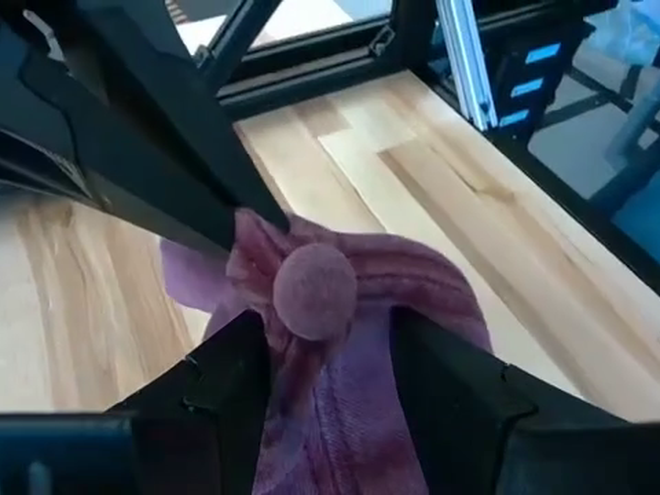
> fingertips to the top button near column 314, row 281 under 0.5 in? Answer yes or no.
no
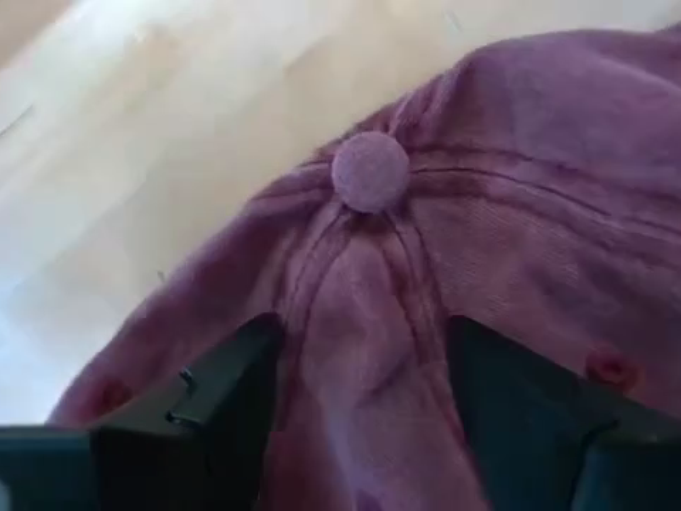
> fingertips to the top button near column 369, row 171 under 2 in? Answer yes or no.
yes
